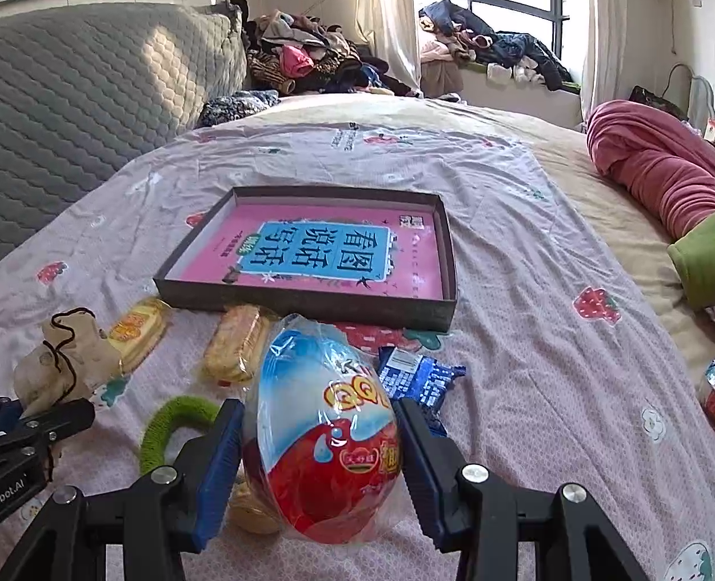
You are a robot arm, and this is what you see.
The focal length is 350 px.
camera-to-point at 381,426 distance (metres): 0.091
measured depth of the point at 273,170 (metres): 0.595
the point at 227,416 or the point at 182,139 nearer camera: point at 227,416
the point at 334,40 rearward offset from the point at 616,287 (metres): 1.335
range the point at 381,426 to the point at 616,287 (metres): 0.432
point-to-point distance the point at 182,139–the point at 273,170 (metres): 0.435
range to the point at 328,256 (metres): 0.398
